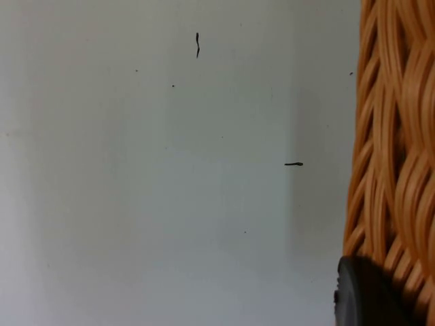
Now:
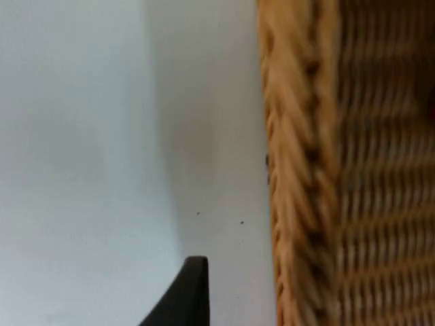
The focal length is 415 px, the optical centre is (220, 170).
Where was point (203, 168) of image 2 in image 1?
[144, 35]
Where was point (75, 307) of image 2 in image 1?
[33, 132]
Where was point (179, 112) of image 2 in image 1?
out of view
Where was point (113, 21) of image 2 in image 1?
out of view
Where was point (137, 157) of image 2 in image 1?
[90, 16]
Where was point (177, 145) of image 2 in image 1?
[123, 11]
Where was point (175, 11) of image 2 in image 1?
out of view
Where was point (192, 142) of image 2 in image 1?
[136, 11]
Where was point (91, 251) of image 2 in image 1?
[48, 88]
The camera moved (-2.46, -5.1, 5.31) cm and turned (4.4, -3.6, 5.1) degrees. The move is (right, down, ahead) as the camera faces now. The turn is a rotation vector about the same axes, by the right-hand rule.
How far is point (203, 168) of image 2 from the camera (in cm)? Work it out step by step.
Match in image 1: (144, 35)
Lens distortion: small
Without the rotation = (144, 35) rotated by (-4.4, 3.6, -5.1) degrees = (162, 76)
Disparity in y = 76 - 168 = -92 px
Pixels from centre = 76 - 170 = -94 px
Depth = (focal length × move down - pixels from centre × move ahead) / disparity = (415 × (-5.1) - (-94) × 5.31) / (-92) = (-2116.5 - (-499.14)) / (-92) = -1617.36 / (-92) = 17.6 cm
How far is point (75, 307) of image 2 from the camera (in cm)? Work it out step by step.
Match in image 1: (33, 132)
Lens distortion: small
Without the rotation = (33, 132) rotated by (-4.4, 3.6, -5.1) degrees = (63, 180)
Disparity in y = 180 - 307 = -127 px
Pixels from centre = 180 - 170 = 10 px
Depth = (focal length × move down - pixels from centre × move ahead) / disparity = (415 × (-5.1) - 10 × 5.31) / (-127) = (-2116.5 - 53.1) / (-127) = -2169.6 / (-127) = 17.1 cm
